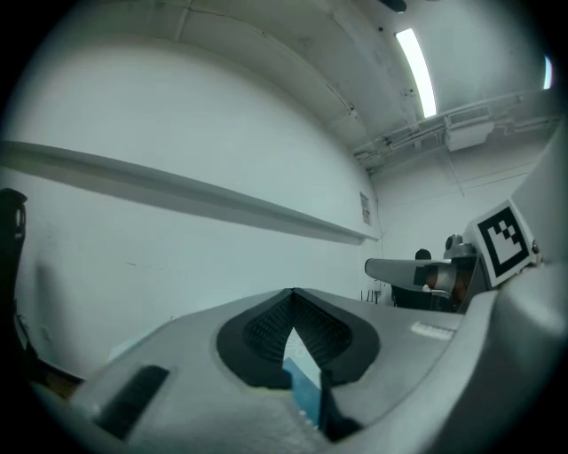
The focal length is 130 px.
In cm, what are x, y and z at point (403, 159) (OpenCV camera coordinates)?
(242.0, -137.3, 207.3)

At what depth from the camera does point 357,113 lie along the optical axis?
1.365 meters

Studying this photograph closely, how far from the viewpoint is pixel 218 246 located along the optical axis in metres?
0.804

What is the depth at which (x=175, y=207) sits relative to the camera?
0.677 meters

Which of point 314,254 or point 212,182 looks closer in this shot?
point 212,182

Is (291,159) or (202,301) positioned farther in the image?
(291,159)

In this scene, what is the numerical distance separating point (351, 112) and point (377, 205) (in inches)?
74.87

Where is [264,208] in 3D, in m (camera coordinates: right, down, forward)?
(-0.179, -0.133, 1.062)

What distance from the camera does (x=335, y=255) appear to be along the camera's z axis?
61.13 inches

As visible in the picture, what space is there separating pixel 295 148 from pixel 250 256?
3.516 ft

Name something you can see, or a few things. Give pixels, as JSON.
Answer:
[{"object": "strip light", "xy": [415, 57]}]

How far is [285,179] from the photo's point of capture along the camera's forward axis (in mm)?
1058

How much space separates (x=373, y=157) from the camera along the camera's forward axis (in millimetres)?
2227

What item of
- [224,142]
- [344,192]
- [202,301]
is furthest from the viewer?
[344,192]

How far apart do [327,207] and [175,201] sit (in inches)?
51.83

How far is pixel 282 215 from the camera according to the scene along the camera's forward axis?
1.181 meters

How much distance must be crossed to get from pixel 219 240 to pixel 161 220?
378 mm

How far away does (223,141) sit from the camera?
2.521ft
